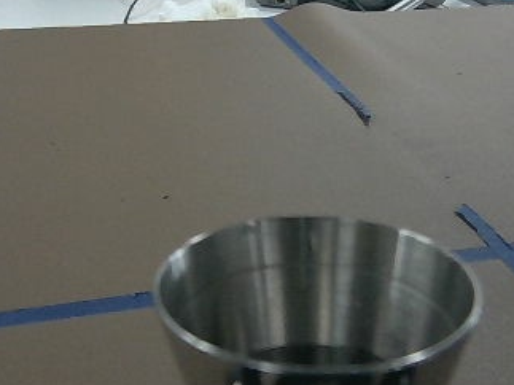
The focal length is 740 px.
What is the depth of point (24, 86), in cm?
51.7
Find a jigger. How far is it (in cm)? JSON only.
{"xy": [317, 331], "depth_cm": 13.8}
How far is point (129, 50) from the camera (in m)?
0.596
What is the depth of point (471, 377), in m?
0.265
